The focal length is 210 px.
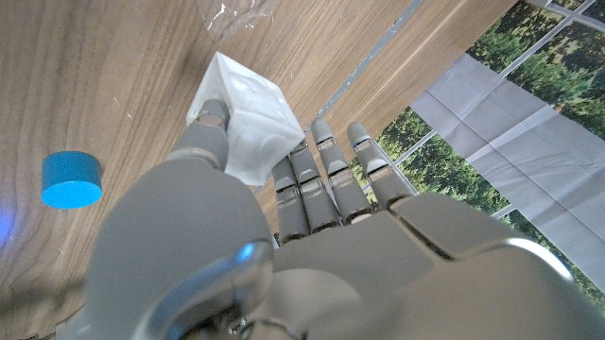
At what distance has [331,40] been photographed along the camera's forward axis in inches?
10.40

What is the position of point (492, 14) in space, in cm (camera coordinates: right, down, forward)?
(38.9, -29.5, 41.9)

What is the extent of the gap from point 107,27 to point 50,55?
0.042 meters

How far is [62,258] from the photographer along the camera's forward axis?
0.295 meters

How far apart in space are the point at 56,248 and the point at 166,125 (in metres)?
0.226

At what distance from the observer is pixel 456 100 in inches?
18.81

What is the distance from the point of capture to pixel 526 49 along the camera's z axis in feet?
1.380

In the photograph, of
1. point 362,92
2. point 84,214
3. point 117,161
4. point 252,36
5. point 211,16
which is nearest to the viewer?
point 211,16

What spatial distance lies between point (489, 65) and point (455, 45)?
9.6 centimetres

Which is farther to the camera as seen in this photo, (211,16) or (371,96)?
(371,96)

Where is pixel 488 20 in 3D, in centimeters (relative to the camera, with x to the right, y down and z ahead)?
(38.5, -28.8, 42.4)

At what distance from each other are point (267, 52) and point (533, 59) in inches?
21.08

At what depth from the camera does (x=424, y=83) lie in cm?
48.7

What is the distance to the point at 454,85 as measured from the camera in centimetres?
48.3

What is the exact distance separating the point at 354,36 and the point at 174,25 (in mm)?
214

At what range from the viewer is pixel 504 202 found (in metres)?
0.412

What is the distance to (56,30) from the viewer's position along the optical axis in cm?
14.1

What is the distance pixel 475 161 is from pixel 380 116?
21.4 centimetres

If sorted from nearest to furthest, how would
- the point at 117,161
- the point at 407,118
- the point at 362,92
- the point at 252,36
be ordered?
the point at 252,36 → the point at 117,161 → the point at 362,92 → the point at 407,118

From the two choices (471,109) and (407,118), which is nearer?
(471,109)

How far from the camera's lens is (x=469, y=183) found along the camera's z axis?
44.7 centimetres

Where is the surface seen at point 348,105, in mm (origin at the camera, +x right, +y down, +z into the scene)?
(94, -120, 391)

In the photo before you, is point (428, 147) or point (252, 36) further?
point (428, 147)
